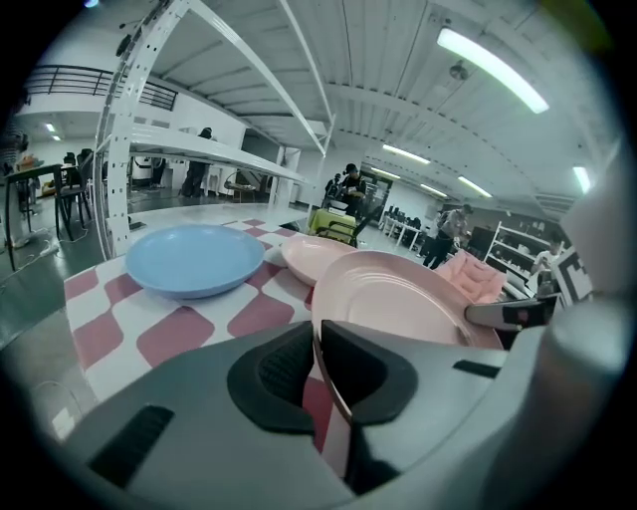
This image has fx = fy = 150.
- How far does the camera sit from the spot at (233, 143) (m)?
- 2.83m
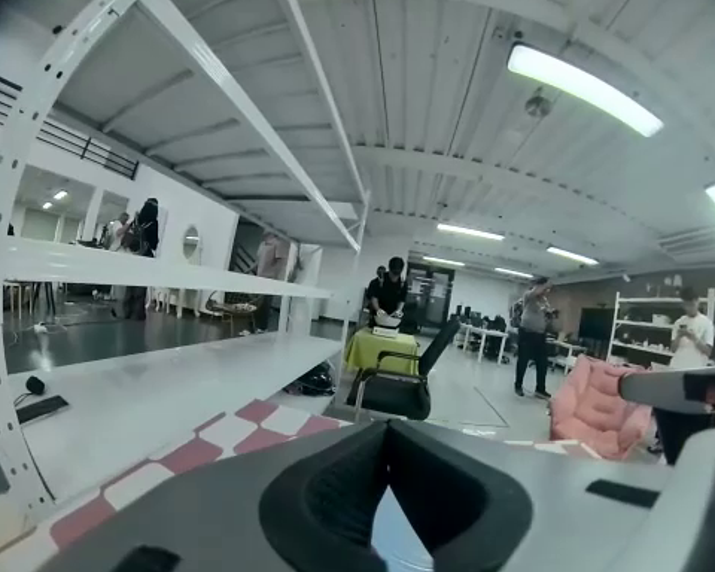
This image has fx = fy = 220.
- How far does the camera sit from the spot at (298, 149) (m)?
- 1.29m
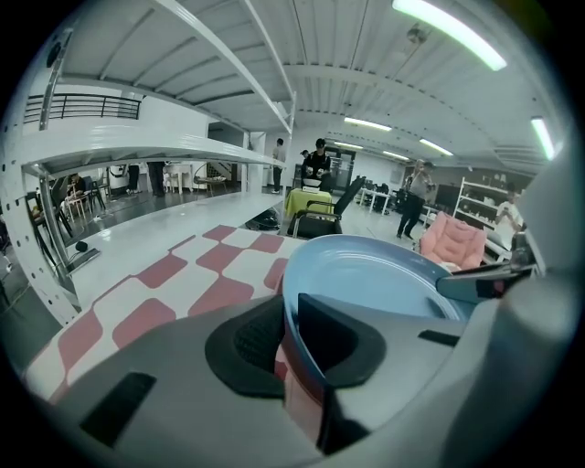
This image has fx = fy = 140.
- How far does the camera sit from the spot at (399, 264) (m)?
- 0.18m
